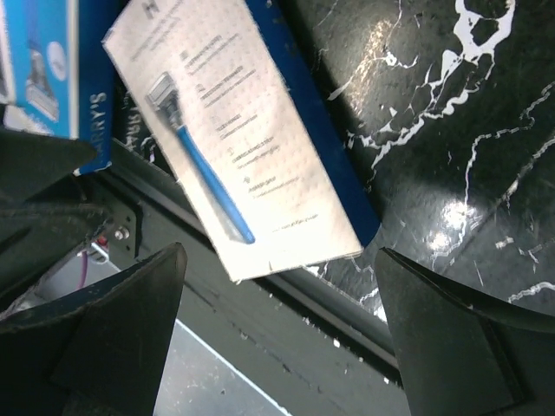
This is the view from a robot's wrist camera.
tcp to the box at (62,69) along the approach axis, how far
17.4 centimeters

Is the box at (62,69) found on the right side of the jaws from the camera's view? Yes or no?
no

